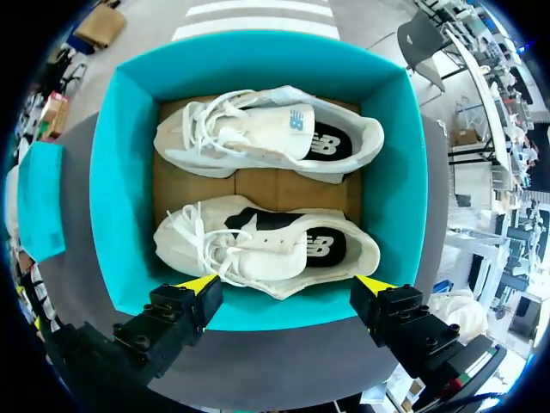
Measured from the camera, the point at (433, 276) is 36.7 centimeters away.
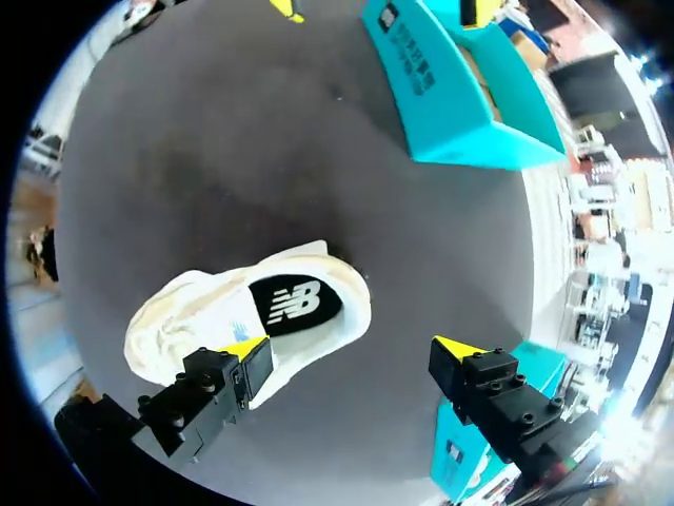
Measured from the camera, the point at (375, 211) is 26.7 centimeters away.
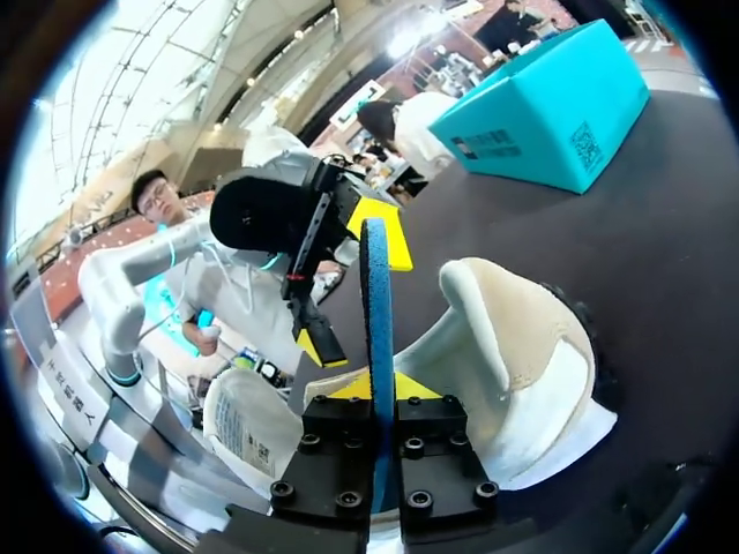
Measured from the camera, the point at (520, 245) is 23.2 centimeters away.
